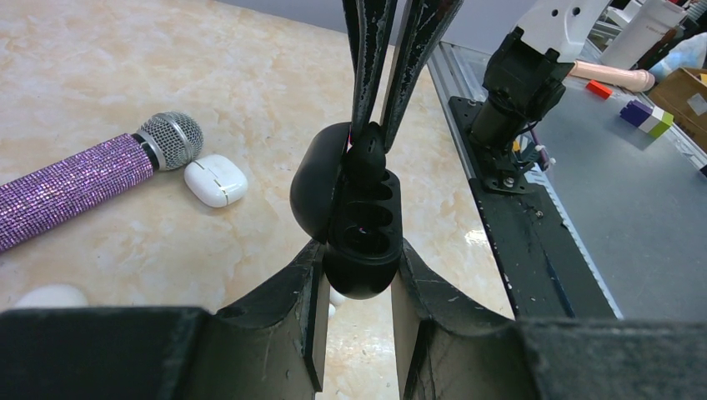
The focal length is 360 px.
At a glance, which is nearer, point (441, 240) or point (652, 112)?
point (441, 240)

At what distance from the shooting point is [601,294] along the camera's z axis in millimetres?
381

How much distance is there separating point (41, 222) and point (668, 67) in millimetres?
3633

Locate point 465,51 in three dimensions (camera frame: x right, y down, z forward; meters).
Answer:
(0.216, -0.302, 0.728)

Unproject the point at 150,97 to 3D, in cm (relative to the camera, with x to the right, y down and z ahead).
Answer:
(-23.0, -11.2, 39.3)

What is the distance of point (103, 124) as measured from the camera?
35.0 cm

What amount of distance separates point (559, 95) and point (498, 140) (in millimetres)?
91

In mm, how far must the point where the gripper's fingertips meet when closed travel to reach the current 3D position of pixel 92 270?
226

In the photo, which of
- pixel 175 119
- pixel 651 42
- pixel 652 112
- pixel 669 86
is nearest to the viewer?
pixel 175 119

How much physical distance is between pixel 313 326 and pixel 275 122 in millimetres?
356

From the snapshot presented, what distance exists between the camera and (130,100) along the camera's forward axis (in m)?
0.381

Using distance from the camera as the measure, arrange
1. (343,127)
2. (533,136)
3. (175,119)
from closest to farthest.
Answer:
(343,127)
(175,119)
(533,136)

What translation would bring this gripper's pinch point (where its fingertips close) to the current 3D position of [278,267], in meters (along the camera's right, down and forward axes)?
(-0.068, 0.037, 0.155)

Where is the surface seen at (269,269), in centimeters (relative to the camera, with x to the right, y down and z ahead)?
(-7.5, 5.8, 30.0)

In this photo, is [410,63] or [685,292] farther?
[685,292]

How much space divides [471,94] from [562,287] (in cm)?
35.8

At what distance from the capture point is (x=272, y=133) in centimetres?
41.0

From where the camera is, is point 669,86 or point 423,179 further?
point 669,86

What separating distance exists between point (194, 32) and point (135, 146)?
0.952 feet

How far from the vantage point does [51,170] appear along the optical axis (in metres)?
0.258

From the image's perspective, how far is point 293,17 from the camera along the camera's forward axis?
0.633m

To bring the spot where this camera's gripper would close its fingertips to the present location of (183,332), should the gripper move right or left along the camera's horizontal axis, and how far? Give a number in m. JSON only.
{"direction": "left", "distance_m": 0.017}

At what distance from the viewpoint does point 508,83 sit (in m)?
0.416

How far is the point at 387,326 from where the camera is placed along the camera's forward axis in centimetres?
29.6

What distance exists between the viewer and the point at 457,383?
6.0 cm

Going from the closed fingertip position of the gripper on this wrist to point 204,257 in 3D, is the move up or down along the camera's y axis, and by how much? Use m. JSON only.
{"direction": "down", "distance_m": 0.027}

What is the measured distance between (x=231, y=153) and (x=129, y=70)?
0.173 metres
